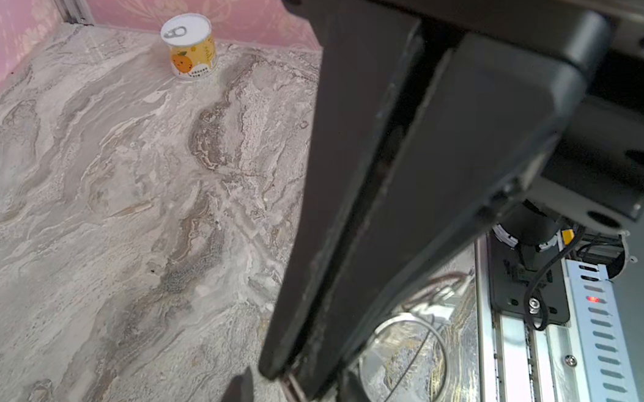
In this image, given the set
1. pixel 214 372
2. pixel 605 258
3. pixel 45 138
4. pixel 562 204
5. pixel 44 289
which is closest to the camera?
pixel 562 204

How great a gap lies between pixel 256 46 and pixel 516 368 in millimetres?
539

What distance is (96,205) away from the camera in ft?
1.613

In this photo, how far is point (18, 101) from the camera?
1.926 ft

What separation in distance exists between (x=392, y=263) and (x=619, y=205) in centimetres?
6.4

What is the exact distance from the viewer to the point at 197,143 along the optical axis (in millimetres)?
546

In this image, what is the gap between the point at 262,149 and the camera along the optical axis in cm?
54.2

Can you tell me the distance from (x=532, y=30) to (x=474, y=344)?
0.395 metres

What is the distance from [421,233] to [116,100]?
624 millimetres

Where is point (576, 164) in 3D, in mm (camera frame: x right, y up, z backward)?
(64, 9, -109)

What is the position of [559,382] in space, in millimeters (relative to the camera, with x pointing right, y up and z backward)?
(210, -149, -402)

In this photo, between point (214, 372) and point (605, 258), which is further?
point (605, 258)

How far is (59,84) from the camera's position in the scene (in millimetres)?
607

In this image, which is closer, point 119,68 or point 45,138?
point 45,138

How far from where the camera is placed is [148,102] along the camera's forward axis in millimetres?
587

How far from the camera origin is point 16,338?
16.08 inches

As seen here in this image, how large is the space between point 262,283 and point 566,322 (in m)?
0.298

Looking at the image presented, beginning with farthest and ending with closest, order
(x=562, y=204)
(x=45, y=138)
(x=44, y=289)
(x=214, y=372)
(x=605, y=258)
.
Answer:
1. (x=45, y=138)
2. (x=605, y=258)
3. (x=44, y=289)
4. (x=214, y=372)
5. (x=562, y=204)

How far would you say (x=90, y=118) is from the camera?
56.8 cm

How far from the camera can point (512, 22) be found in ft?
0.236

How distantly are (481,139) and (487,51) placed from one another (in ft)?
0.047

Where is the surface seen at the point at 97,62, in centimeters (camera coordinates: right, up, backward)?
(-37.1, 21.6, -63.7)
